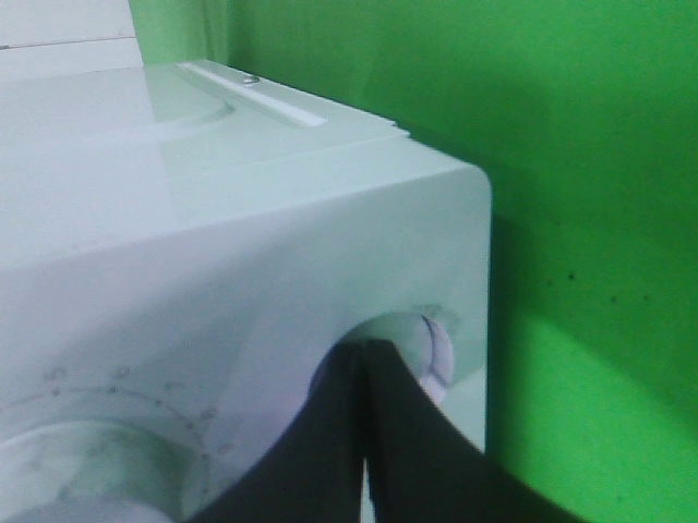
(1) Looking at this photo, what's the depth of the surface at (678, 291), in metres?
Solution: about 0.098 m
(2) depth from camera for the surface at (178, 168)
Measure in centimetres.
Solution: about 12.0 cm
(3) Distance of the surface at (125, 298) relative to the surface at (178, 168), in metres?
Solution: about 0.040 m
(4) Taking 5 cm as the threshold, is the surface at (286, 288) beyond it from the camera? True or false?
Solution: true
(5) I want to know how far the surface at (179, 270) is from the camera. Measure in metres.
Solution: about 0.092 m
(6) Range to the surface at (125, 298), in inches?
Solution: about 3.5 in
